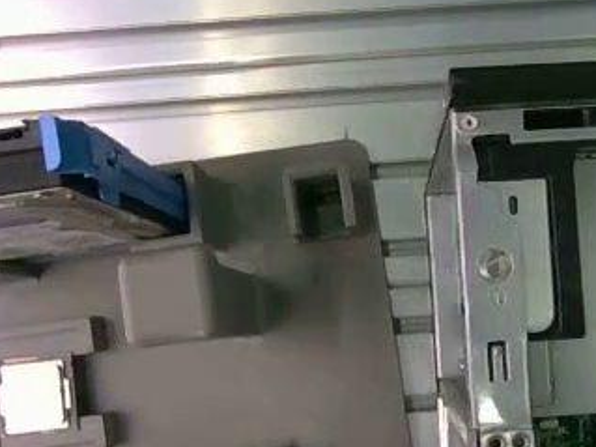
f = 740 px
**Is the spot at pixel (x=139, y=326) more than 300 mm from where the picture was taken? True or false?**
False.

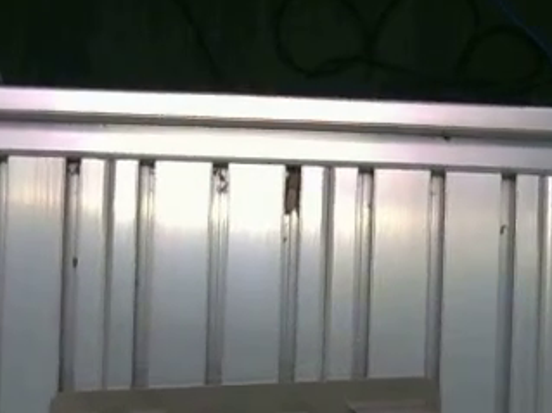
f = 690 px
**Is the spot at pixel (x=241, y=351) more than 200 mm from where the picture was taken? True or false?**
True.

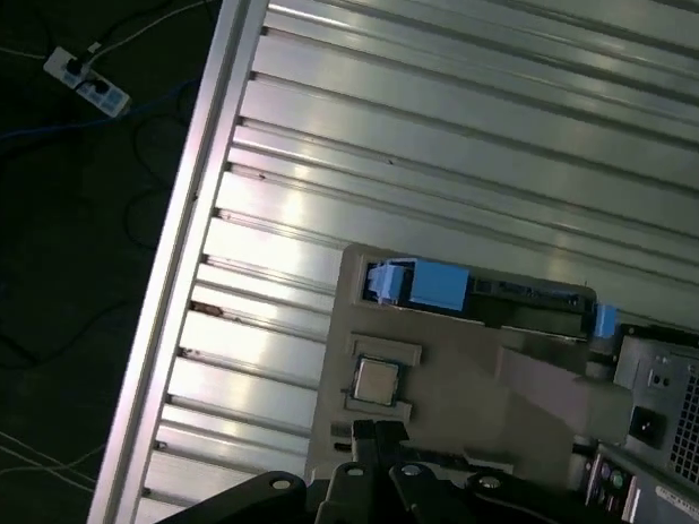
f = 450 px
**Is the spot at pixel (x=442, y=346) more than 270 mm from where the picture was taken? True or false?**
True.

